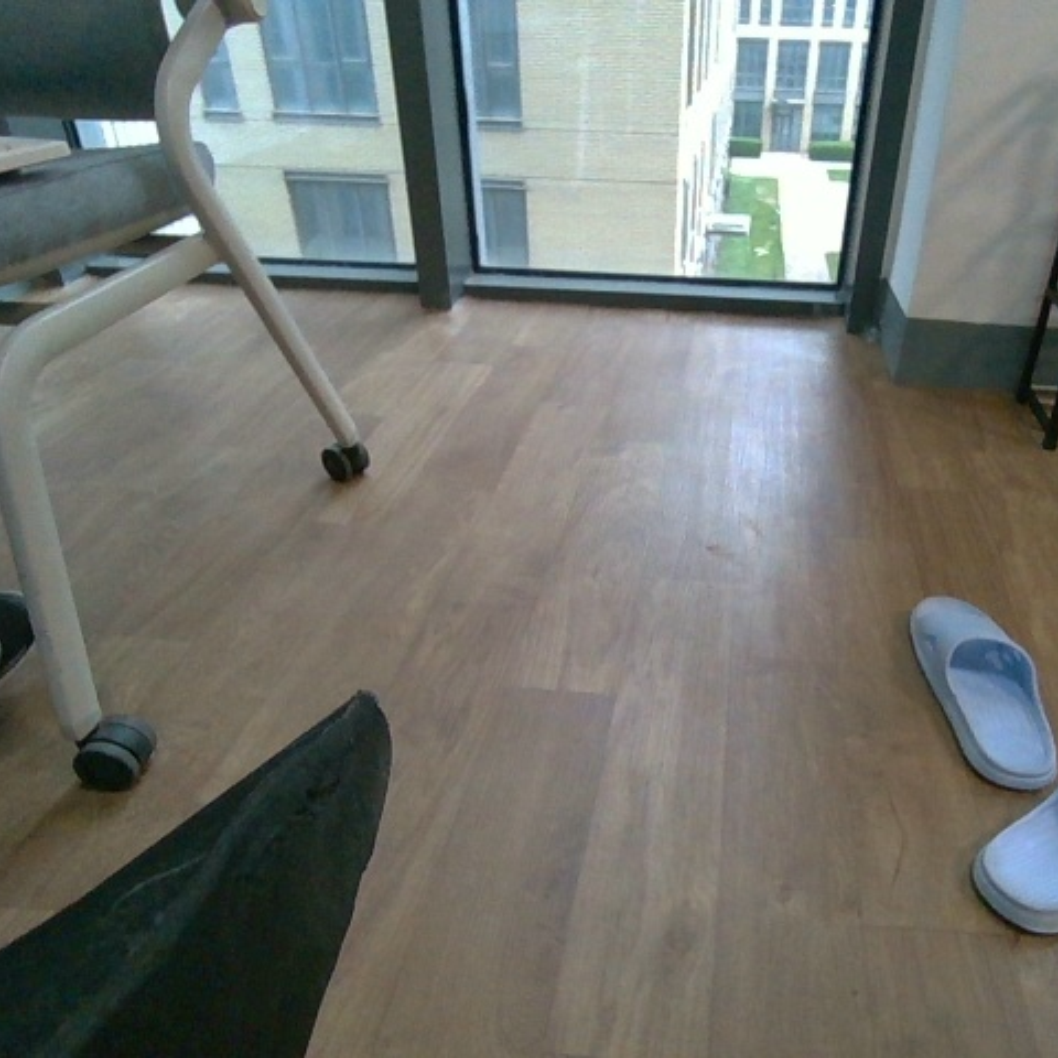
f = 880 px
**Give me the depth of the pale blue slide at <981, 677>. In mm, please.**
Somewhere near 809 mm.

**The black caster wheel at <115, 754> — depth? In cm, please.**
Roughly 69.7 cm from the viewpoint.

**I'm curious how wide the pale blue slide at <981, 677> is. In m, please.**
It's about 0.091 m across.

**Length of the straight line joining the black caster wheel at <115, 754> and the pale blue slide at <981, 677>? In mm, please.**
It comes to 742 mm.

